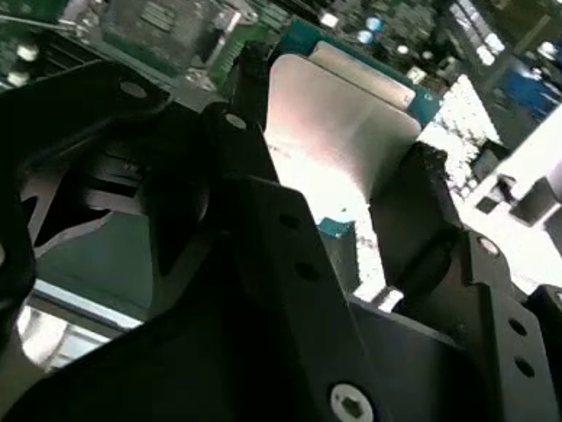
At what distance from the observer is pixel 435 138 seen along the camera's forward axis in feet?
1.339

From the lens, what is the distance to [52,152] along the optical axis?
8.4 cm

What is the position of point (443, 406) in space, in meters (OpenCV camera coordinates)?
(0.022, 0.026, 0.078)

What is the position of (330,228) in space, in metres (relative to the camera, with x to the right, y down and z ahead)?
(0.014, 0.005, 0.164)

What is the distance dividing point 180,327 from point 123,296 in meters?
0.232

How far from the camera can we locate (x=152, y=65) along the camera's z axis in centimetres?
36.1

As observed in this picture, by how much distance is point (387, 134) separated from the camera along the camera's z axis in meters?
0.146

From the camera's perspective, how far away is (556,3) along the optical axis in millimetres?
226

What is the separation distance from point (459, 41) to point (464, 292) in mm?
224

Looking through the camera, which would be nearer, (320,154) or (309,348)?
(309,348)

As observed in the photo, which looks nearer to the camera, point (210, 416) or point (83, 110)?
point (210, 416)

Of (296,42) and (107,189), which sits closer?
(107,189)

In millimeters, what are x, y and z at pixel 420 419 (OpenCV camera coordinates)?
(18, 26, 75)

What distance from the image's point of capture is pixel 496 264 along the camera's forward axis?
0.373 ft

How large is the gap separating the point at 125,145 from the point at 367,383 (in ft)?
0.191

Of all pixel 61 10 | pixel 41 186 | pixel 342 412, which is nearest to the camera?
pixel 342 412

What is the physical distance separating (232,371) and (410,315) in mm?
57

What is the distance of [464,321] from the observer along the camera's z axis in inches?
3.82

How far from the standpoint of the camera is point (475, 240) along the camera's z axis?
119mm

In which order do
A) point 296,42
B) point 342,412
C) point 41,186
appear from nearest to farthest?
1. point 342,412
2. point 41,186
3. point 296,42

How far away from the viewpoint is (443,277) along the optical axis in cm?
11.7

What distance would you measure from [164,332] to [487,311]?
5.2 cm

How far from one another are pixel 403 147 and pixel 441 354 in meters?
0.072
